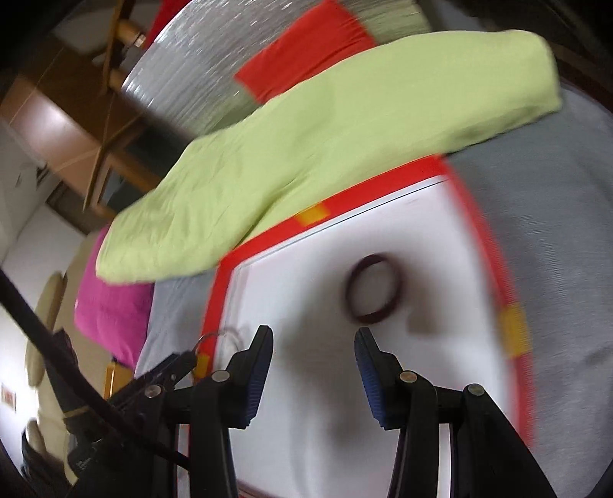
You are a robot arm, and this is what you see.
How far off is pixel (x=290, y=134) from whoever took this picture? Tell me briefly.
Maybe 23.8 cm.
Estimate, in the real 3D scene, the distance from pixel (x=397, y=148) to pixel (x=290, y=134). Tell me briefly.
Roughly 12.6 cm.
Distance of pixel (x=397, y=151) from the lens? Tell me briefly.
Somewhere near 18.2 cm.
